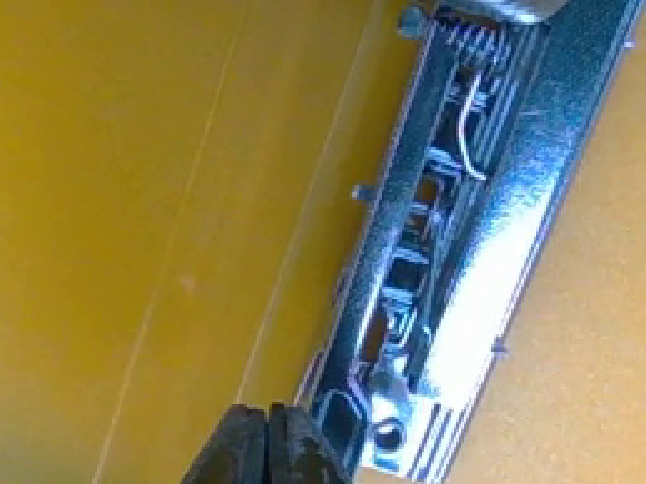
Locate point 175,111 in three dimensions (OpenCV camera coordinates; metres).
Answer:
(-0.020, -0.018, 0.148)

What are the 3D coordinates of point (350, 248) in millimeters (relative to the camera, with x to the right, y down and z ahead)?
(4, 1, 155)

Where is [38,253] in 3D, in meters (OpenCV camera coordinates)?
(-0.041, 0.002, 0.151)

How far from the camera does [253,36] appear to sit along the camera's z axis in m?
0.15

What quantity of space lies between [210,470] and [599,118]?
80mm

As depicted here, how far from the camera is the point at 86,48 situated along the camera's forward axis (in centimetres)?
14.4

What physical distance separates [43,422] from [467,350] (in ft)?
0.21

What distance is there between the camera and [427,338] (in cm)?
15.2

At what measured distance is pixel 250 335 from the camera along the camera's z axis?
0.521ft

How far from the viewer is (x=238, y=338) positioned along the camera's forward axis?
6.24 inches

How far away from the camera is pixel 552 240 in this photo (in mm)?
162

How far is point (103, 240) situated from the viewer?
5.98 inches

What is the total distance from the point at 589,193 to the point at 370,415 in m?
0.05

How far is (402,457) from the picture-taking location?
0.517ft

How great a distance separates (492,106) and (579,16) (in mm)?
16

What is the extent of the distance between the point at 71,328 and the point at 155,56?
0.135ft

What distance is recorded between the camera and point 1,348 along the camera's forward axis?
0.505 feet

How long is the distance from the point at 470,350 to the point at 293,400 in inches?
1.10
